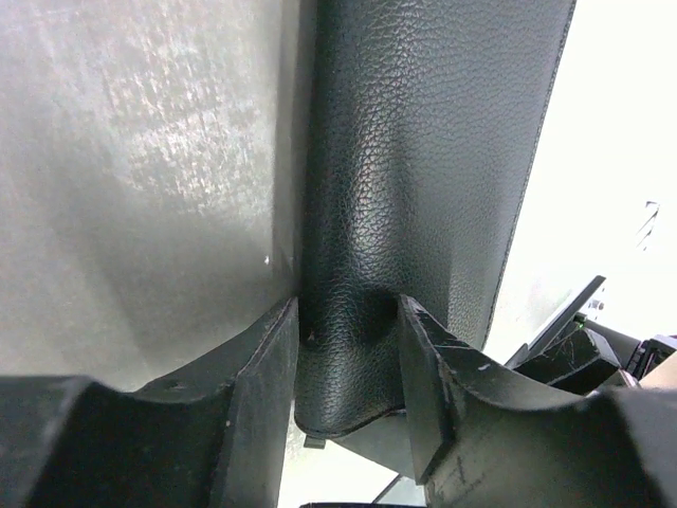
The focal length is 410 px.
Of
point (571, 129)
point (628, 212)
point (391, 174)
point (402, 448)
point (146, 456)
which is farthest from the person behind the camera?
point (628, 212)

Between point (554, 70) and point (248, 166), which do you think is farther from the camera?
point (554, 70)

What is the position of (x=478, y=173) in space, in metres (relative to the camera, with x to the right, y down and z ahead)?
(0.056, -0.034, 0.172)

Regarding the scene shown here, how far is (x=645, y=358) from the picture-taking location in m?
0.360

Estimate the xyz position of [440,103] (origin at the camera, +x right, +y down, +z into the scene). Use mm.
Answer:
(33, -52, 141)

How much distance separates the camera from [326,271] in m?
0.138

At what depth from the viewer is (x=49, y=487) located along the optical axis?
0.032m

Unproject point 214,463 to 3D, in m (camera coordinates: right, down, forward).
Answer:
(-0.019, 0.031, 0.061)

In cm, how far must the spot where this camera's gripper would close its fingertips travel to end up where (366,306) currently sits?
0.7

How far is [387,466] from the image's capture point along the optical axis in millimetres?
186

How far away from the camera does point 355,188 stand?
0.425 ft

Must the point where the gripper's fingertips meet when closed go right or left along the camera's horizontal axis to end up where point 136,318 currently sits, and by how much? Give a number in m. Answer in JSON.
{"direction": "left", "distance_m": 0.056}

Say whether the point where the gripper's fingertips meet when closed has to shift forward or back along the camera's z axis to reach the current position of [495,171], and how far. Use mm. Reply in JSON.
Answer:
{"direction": "forward", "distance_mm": 32}

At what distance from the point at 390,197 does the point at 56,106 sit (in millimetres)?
94

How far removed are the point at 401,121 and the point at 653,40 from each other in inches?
14.46

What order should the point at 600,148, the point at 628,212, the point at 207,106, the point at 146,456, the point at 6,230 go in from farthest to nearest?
the point at 628,212
the point at 600,148
the point at 207,106
the point at 6,230
the point at 146,456

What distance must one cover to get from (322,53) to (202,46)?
0.034m

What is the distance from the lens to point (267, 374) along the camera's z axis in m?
0.092

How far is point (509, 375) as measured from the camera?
8.0 centimetres

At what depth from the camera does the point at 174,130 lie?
0.102 meters

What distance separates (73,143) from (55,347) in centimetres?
4.8

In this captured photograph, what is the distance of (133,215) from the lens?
0.333 ft

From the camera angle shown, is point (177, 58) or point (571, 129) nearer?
point (177, 58)

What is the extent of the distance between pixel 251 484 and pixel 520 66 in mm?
174

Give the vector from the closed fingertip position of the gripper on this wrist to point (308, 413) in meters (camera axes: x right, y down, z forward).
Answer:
(-0.015, 0.042, 0.011)

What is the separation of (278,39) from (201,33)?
2.3cm

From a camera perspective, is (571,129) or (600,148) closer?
(571,129)
